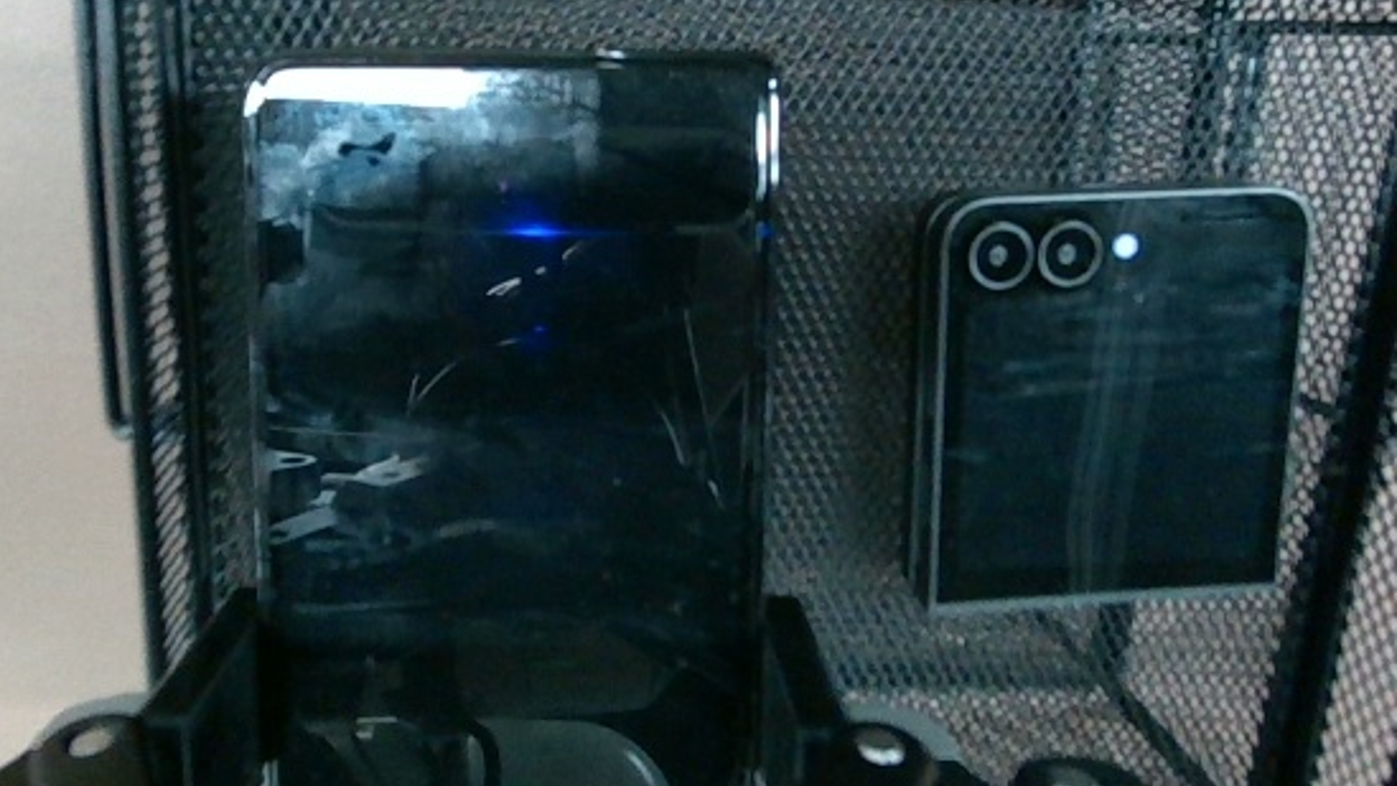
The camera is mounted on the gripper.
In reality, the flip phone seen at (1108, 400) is 73 millimetres wide.
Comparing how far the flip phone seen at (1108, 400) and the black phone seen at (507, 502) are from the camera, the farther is the flip phone.
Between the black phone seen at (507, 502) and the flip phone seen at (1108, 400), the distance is 121 millimetres.
